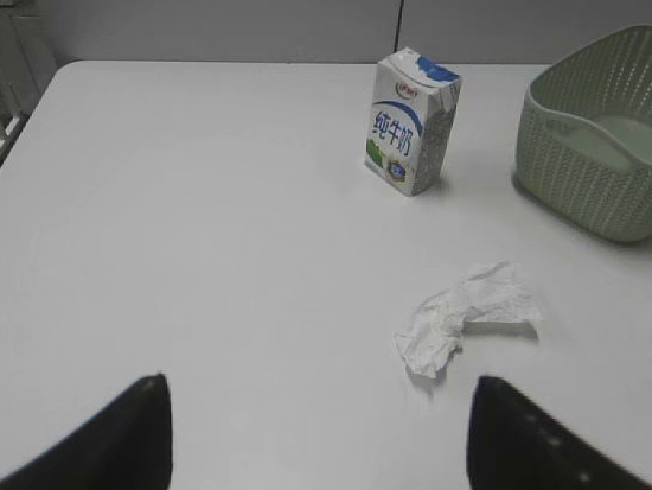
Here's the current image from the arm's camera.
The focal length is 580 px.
Looking at the image, does the sage-green basket at 609,188 sit to the right of the end effector? Reply YES or NO.
YES

Relative to where the hand is now, is the white waste paper wad at 491,294 left or right?
I'm going with right.

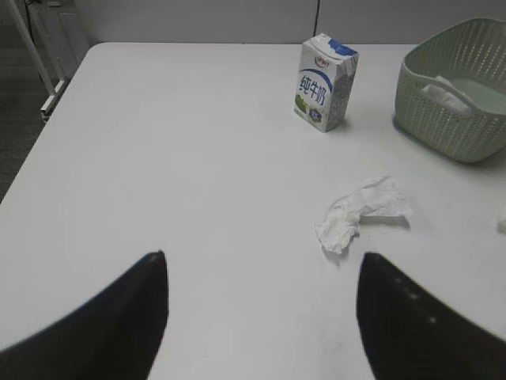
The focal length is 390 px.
Looking at the image, does the white waste paper wad at 378,198 sit to the right of the end effector? Reply YES or NO.
YES

